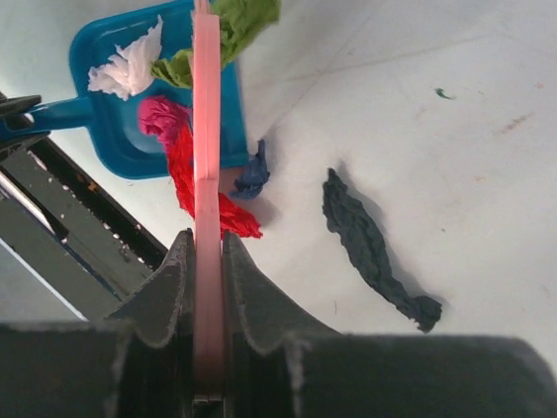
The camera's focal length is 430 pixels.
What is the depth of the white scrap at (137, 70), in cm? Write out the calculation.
Actual span ~ 3.4 cm
Edges: (120, 47), (149, 87)
Span in the image = sqrt((149 - 120)**2 + (87 - 47)**2) = 49 px
Depth = focal length * actual span / span in the image = 430 * 3.4 / 49 = 29.8 cm
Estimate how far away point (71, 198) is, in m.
0.412
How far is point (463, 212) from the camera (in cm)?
29.7
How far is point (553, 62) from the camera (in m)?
0.247
